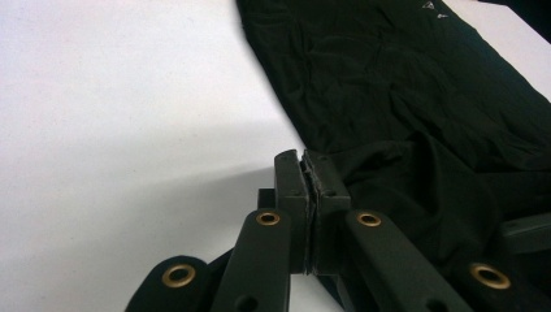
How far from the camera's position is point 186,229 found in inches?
4.92

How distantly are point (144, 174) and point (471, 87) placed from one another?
0.30 m

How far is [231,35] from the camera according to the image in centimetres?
21.1

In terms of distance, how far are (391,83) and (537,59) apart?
0.36 metres

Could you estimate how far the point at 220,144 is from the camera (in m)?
0.15

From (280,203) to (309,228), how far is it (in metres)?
0.01

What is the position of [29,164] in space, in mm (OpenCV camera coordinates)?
(-103, 3, 117)

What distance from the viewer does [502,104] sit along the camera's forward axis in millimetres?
283

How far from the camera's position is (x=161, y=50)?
0.18 metres

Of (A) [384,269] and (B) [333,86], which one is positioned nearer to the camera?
(A) [384,269]

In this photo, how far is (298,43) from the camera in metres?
0.22

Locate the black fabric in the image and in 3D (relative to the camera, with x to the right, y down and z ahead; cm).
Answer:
(416, 98), at (11.8, -4.9, 23.6)

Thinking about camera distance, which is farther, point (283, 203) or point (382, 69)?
point (382, 69)

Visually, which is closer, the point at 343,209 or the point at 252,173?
the point at 343,209

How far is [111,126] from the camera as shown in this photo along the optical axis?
0.455ft

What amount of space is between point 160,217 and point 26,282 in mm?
47

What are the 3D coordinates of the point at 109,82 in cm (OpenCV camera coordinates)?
(-9.0, -4.0, 15.2)

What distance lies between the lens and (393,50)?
0.26 meters
